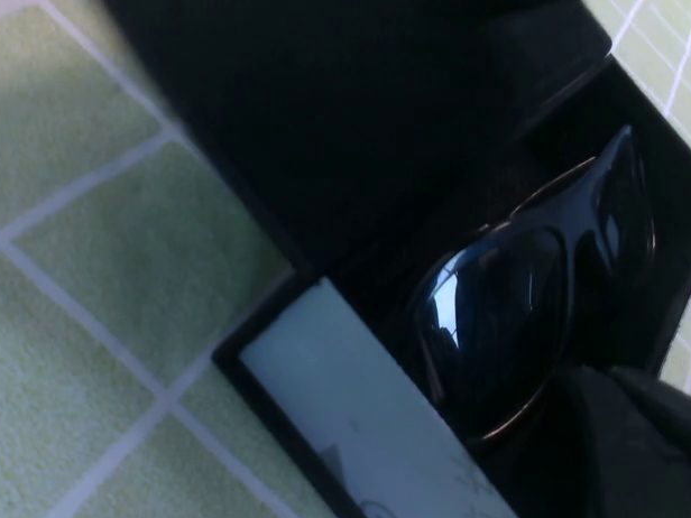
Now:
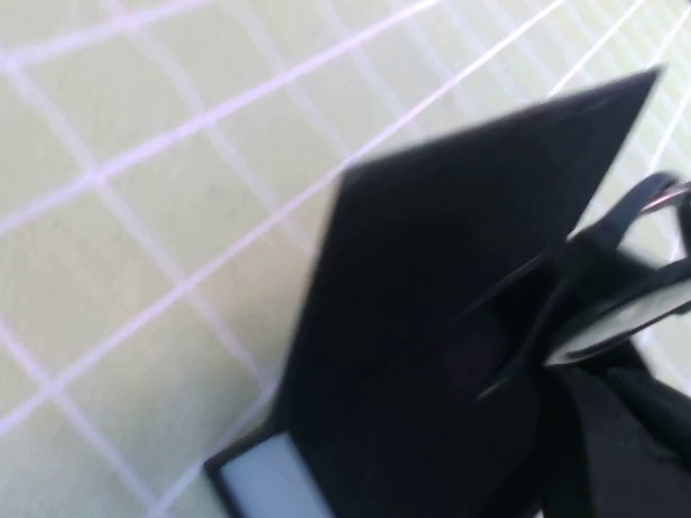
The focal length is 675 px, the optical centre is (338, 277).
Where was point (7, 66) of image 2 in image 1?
out of view
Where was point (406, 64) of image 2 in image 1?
out of view
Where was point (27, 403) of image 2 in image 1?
out of view
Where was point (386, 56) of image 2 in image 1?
out of view
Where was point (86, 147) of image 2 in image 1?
out of view
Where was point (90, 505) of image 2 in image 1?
[69, 389]
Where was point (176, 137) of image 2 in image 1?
out of view
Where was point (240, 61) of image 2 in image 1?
out of view
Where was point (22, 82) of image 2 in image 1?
out of view
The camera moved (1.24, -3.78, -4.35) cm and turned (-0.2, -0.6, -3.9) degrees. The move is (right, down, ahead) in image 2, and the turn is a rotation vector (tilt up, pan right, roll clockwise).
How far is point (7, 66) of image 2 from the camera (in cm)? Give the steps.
In image 1: out of view, so can't triangulate
Estimated depth ~ 19.1 cm
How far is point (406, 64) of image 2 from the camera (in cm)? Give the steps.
In image 1: out of view, so can't triangulate
Estimated depth ~ 31.1 cm
